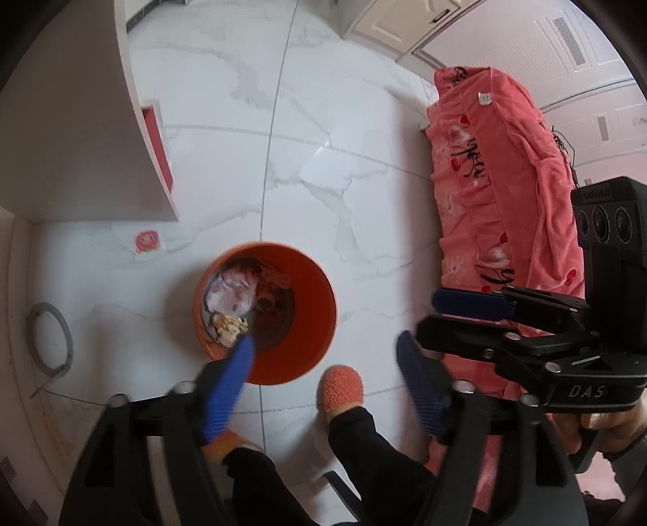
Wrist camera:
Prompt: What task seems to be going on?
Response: Someone seems to be using hand-held grippers to handle a pink fabric item, perhaps tidying up.

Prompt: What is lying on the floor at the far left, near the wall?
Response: It is a grey ring-shaped object.

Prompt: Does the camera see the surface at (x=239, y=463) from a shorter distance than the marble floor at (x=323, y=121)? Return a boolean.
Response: true

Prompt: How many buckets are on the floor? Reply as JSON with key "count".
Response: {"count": 1}

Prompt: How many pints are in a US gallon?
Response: Eight pints

